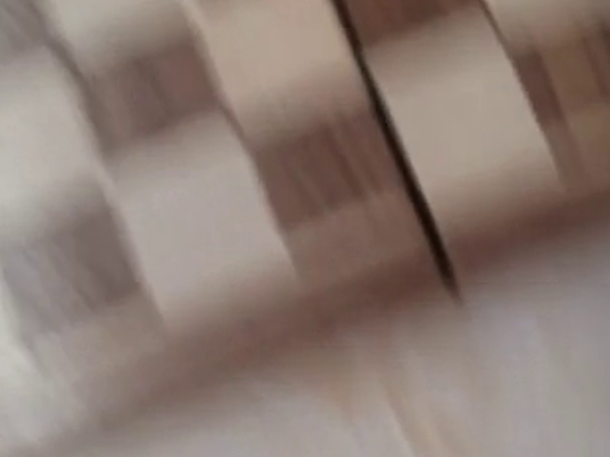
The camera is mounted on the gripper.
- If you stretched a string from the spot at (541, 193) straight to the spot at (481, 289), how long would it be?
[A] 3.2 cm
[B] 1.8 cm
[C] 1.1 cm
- A
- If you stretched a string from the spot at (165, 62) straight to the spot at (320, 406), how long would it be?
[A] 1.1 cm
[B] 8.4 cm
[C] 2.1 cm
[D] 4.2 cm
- B
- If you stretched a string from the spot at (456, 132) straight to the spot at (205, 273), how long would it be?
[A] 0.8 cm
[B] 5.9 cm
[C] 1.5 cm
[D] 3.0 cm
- B
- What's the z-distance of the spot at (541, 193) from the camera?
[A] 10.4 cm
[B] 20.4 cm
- B
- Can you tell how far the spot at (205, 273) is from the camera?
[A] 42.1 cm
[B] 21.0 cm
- B
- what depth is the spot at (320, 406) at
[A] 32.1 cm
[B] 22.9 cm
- B
